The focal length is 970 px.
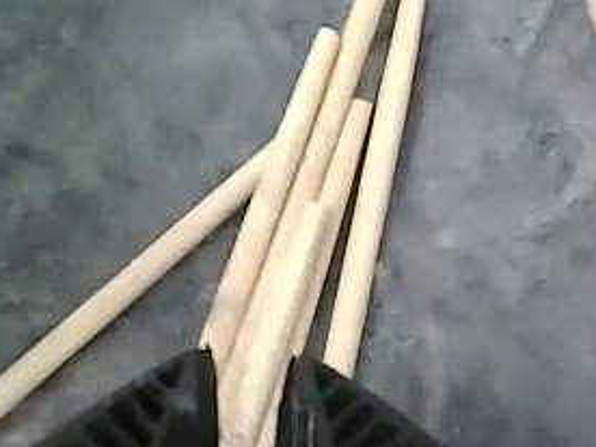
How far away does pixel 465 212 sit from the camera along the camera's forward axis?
7.12 inches

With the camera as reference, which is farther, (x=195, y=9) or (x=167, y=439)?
(x=195, y=9)

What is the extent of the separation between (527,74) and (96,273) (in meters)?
0.090

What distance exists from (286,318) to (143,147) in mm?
43

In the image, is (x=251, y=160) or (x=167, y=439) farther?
(x=251, y=160)

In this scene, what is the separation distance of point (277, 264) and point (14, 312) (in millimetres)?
48

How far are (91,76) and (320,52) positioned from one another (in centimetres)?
4.4

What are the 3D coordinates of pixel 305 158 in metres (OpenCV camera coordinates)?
(0.001, -0.012, 0.178)

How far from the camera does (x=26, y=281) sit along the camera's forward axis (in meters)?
0.176

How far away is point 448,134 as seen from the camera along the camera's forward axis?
184 millimetres

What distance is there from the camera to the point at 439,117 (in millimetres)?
185

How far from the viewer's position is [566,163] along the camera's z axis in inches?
7.23

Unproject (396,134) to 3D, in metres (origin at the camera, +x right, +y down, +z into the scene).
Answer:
(0.018, -0.016, 0.181)

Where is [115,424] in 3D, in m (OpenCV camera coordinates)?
(-0.021, 0.023, 0.110)

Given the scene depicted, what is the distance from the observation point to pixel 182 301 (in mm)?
176

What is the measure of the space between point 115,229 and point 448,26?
0.075 meters

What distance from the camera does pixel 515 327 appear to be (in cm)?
17.6

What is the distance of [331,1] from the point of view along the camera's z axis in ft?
0.621

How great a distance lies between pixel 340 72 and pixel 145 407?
0.291 feet

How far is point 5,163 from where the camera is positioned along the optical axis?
0.180 m
